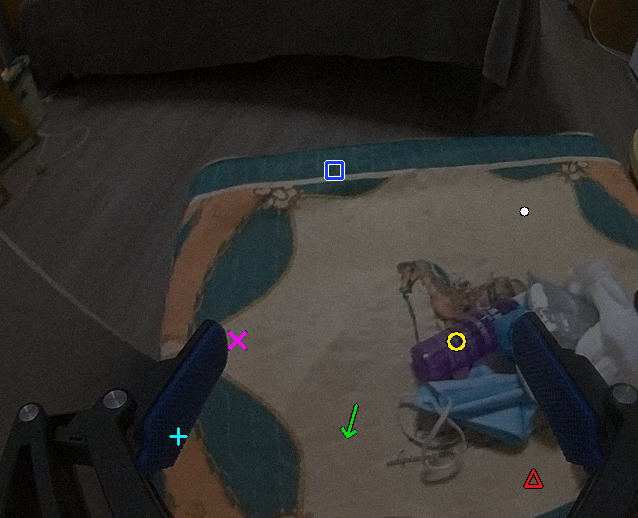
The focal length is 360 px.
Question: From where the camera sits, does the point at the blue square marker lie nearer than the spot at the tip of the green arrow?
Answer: nope

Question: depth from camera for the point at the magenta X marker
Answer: ~28.3 cm

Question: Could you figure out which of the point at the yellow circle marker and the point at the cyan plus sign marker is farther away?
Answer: the point at the yellow circle marker

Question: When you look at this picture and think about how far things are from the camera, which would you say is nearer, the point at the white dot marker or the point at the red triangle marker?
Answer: the point at the red triangle marker

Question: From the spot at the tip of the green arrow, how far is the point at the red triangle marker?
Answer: ~14.0 cm

